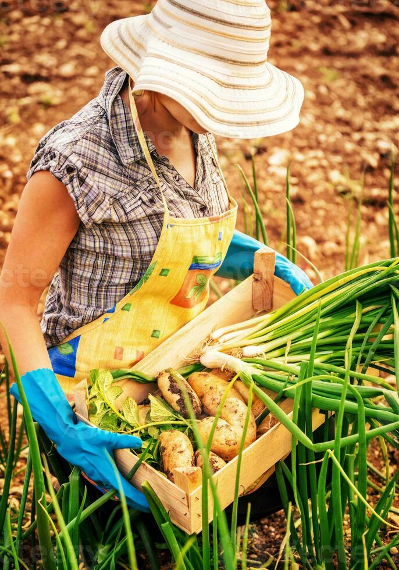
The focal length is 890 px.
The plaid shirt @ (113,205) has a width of 0.4 meters.
